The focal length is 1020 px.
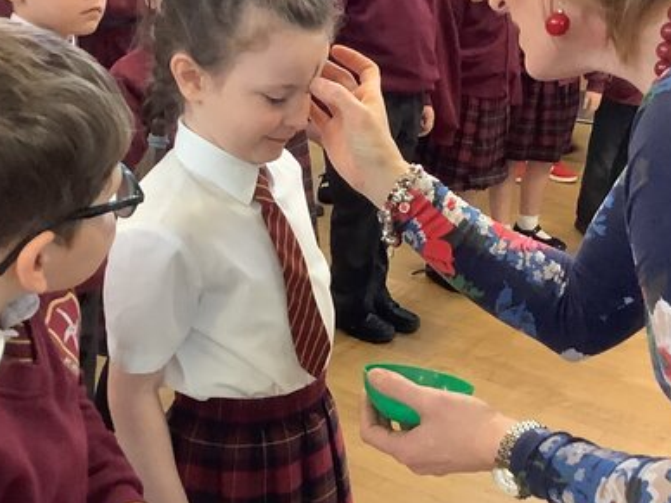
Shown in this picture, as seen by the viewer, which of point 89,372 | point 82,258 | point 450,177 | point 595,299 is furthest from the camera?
point 450,177

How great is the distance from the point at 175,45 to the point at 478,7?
2051 millimetres

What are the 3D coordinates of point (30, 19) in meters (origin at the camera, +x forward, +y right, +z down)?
(2.07, -0.62, -0.47)

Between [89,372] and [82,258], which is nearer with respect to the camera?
[82,258]

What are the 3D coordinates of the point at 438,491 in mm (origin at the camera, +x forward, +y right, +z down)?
(2206, 221, 517)

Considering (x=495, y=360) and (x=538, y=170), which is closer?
(x=495, y=360)

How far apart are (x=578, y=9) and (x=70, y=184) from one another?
484 millimetres

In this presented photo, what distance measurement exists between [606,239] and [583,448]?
270 millimetres

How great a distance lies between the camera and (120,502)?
1.03m

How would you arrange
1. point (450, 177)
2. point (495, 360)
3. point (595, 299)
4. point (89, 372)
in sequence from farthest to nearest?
point (450, 177), point (495, 360), point (89, 372), point (595, 299)

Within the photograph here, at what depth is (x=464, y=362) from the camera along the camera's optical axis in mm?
2798

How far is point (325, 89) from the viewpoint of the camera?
1229 millimetres

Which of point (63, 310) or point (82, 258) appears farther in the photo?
point (63, 310)

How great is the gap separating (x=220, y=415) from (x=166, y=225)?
261 mm

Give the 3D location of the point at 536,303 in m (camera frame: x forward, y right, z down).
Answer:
(1.20, 0.24, 0.06)

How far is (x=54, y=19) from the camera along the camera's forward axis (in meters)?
2.05

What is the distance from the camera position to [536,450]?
38.2 inches

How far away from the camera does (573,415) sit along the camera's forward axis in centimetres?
252

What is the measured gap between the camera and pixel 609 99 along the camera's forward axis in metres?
3.56

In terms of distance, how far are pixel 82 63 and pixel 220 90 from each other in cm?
39

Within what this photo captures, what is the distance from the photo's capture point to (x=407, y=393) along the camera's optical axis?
1.10 metres

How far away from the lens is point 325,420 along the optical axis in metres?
1.38

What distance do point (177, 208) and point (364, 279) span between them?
68.4 inches
